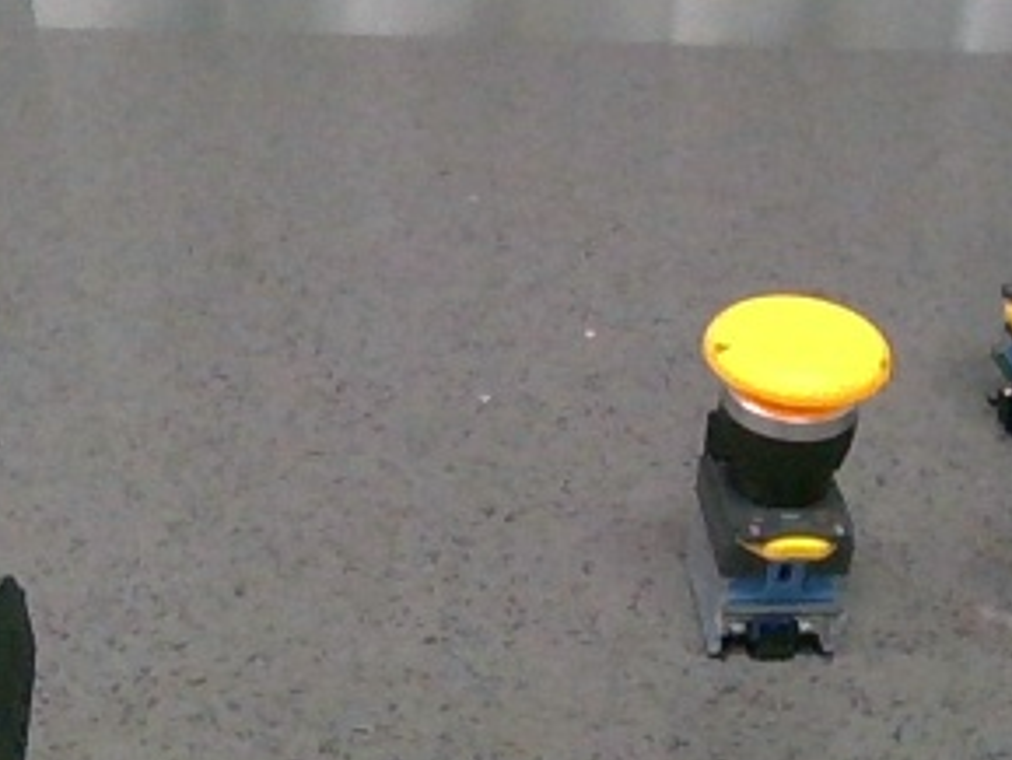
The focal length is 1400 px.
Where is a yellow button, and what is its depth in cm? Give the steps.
Location: (803, 358)
Endpoints: (705, 357), (891, 357)
Apparent size = 891 - 705 = 186 px
Real size ≈ 3.8 cm
Distance from the camera = focal length · real size / apparent size = 1400 · 3.8 / 186 = 28.6 cm
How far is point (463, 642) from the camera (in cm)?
31.6
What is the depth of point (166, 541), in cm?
34.6
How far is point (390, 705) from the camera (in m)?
0.299
